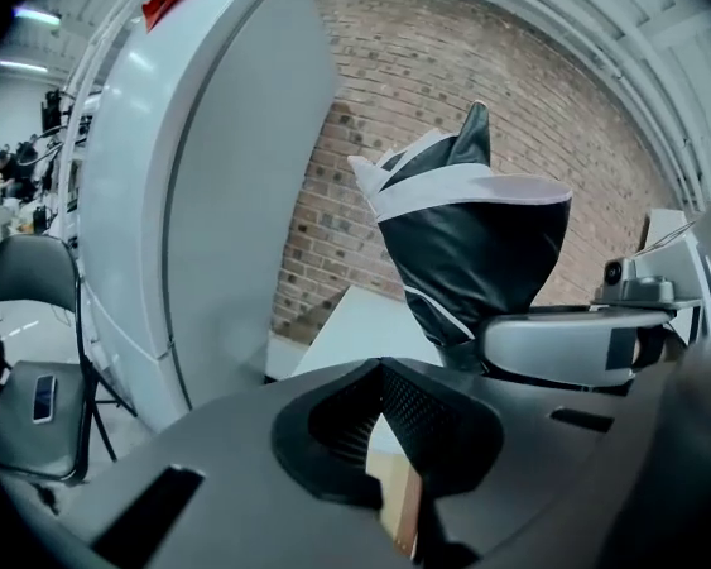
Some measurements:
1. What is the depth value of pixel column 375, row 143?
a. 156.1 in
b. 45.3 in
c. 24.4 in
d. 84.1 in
c
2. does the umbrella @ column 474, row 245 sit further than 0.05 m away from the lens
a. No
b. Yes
b
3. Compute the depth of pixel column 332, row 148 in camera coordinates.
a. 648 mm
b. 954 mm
a
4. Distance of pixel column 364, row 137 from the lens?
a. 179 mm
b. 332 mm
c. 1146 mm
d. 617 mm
d
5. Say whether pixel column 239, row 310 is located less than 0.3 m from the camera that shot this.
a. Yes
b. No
b
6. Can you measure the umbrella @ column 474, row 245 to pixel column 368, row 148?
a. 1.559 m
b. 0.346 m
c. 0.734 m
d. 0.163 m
c
